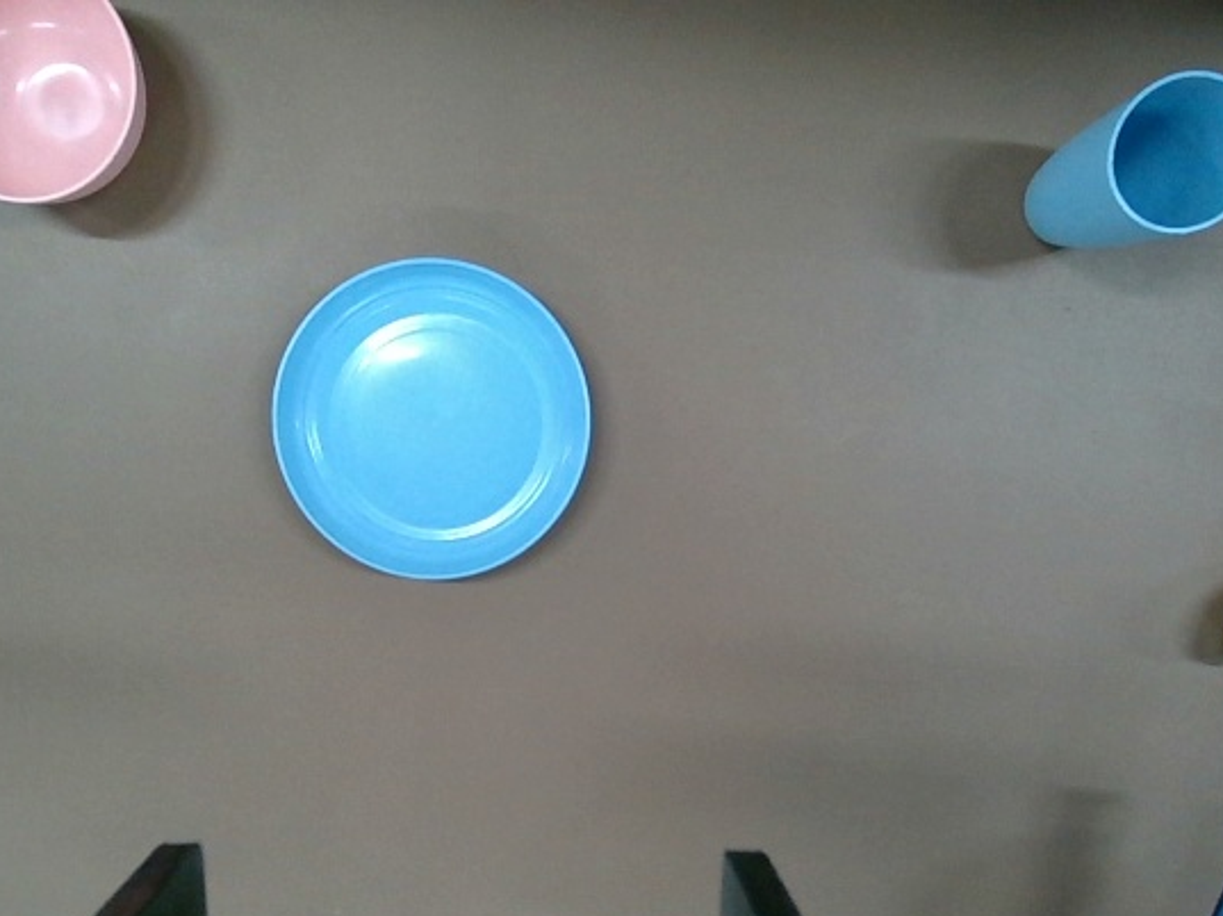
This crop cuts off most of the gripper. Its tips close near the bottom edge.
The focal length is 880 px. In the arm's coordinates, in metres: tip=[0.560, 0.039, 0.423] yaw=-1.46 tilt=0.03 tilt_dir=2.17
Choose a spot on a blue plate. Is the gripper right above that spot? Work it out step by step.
Blue plate: at (429, 411)
Where the gripper would land: (521, 558)
Offset right in the image ~ -0.058 m
Offset up in the image ~ 0.097 m
Image right, in the arm's axes = (cos(yaw), sin(yaw)) = (cos(-1.46), sin(-1.46)) = (0.111, -0.994)
Image up, in the arm's axes = (-sin(yaw), cos(yaw)) = (0.994, 0.111)
Move = offset right * image right + offset up * image up = -0.058 * (0.111, -0.994) + 0.097 * (0.994, 0.111) = (0.090, 0.068) m
Target = tip + move = (0.560, 0.039) + (0.090, 0.068) = (0.650, 0.107) m
Length of the move = sqrt(0.090**2 + 0.068**2) = 0.113 m
Lined up (within 0.02 m)? 0.113 >= 0.02, so no
